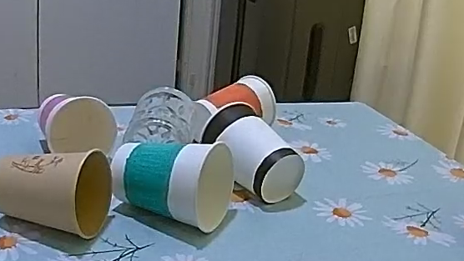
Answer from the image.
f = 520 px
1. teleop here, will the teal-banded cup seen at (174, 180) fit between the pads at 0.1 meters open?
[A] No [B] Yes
B
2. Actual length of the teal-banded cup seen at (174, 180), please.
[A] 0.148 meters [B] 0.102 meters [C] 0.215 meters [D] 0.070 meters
B
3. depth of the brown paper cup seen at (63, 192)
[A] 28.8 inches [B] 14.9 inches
B
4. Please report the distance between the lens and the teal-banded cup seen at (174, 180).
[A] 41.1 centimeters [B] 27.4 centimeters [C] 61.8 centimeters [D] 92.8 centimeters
A
